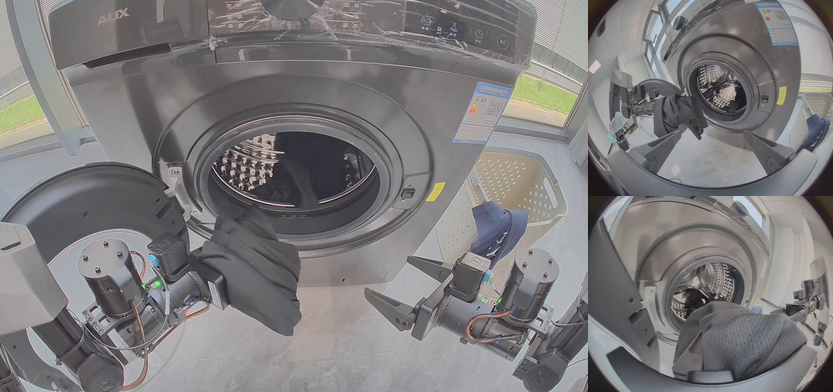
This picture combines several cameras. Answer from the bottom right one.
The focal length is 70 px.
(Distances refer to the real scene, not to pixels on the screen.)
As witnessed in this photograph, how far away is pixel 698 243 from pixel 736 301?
283 mm

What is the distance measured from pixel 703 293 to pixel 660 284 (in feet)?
1.32

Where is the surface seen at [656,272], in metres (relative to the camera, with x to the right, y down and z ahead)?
(-0.108, -0.042, 0.106)

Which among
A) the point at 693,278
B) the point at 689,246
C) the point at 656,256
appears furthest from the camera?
the point at 693,278

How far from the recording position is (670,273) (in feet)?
0.39

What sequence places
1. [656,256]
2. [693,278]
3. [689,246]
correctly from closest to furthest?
[656,256] → [689,246] → [693,278]

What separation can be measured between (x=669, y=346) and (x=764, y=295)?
2.63 m

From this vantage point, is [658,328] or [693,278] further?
[693,278]

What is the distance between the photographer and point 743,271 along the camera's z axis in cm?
21.0

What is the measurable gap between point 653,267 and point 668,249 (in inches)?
1.74

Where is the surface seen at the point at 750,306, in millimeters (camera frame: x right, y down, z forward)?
(239, 79, 357)

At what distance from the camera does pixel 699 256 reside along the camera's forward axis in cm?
13.0

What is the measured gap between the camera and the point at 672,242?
3.74 inches

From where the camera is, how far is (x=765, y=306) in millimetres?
668

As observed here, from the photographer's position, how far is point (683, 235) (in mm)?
97

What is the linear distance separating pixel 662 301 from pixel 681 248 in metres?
0.12

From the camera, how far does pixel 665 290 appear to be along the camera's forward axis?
127 millimetres

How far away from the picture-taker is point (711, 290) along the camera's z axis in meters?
0.54

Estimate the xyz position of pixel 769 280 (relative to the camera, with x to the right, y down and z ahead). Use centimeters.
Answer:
(195.5, -45.4, 170.1)

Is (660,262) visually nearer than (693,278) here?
Yes

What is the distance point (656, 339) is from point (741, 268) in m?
0.32

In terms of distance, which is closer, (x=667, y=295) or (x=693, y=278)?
(x=667, y=295)

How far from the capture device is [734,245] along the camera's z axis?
0.16 meters
